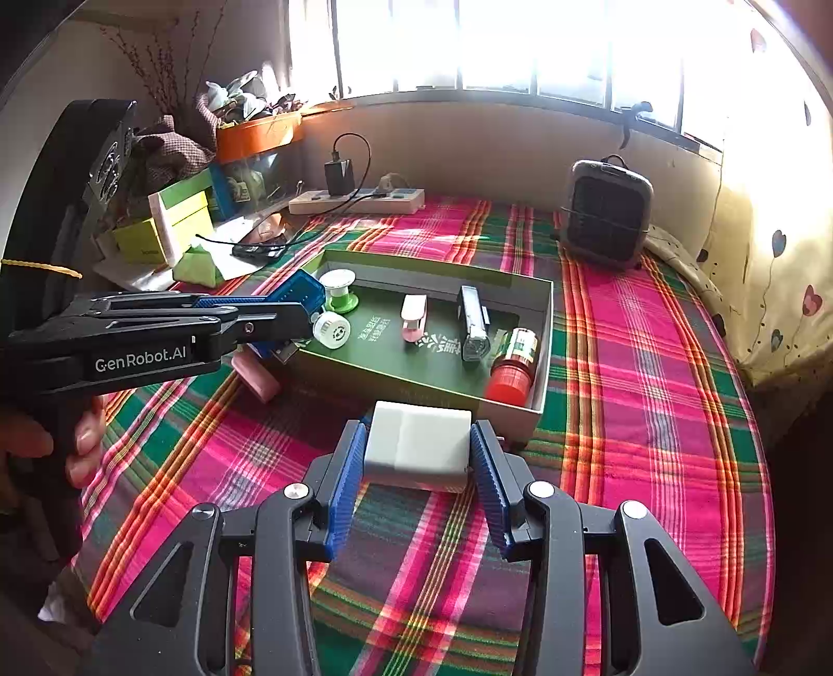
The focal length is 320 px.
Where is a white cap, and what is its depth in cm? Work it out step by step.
Pixel: (331, 329)
Edges: (324, 345), (339, 314)
Apparent span = √((339 − 324)² + (345 − 314)²) = 34 px
True span ≈ 2.8 cm
Depth = focal length × true span / apparent span = 320 × 2.8 / 34 = 26.4 cm
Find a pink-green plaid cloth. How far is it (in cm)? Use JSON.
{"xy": [649, 416], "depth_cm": 19.7}
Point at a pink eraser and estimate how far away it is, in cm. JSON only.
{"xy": [247, 364], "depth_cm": 22.6}
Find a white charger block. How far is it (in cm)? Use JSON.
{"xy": [417, 446], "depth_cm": 11.8}
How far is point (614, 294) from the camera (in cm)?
32.0
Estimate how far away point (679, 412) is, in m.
0.195
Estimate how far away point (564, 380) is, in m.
0.231
